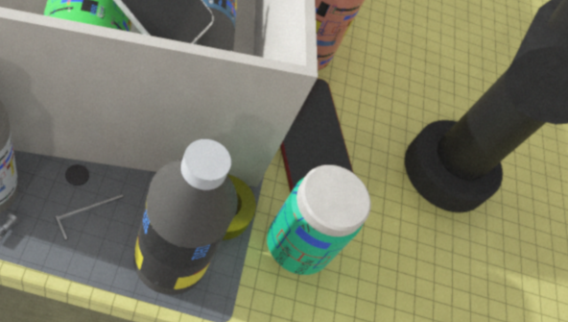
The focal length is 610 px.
> Please determine whether the jar seen at x=319, y=219 is closer to the camera than the point at x=35, y=31.
no
> Which is nearer to us in this shot, the point at x=192, y=269 or the point at x=231, y=172?
the point at x=192, y=269
> Report the depth value at the point at x=168, y=222. Roughly is fine.
405 millimeters
> Can you estimate how far the jar seen at x=319, y=219 is from the hex key seen at x=82, y=210? Roughly is fine.
207 millimeters
> Please give distance of the point at x=192, y=269 from the coin seen at x=77, y=175. Roughly is fine.
152 millimeters
> Between the point at x=231, y=172 and the point at x=384, y=228, what's the distance? Roughly is fine.
162 millimeters
